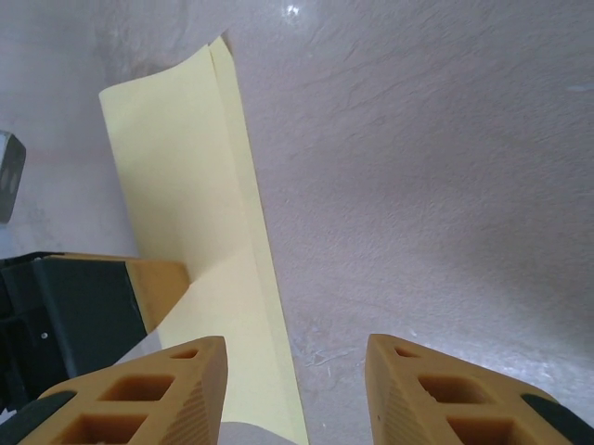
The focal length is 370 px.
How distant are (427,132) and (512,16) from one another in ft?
0.114

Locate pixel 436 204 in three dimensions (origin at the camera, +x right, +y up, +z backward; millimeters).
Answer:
(44, 5, -113)

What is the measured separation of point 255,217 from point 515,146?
109mm

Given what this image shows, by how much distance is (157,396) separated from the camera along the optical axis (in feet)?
0.242

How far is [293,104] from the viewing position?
0.143 metres

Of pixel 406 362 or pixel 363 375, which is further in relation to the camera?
pixel 363 375

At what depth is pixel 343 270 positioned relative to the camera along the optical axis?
0.142 meters

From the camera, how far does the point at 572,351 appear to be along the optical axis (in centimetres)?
9.6

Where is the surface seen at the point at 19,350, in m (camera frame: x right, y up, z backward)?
(-0.112, -0.053, -0.147)

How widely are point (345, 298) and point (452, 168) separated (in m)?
0.064

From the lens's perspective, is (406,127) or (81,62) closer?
(406,127)

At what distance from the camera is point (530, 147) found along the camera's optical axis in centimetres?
9.4

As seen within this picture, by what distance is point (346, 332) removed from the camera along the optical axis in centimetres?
14.7

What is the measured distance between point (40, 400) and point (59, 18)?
32.3 centimetres

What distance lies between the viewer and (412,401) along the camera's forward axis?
0.061m

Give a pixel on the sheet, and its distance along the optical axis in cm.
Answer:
(186, 167), 20.3 cm

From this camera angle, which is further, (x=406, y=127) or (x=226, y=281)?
(x=226, y=281)

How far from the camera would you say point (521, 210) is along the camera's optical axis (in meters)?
0.098
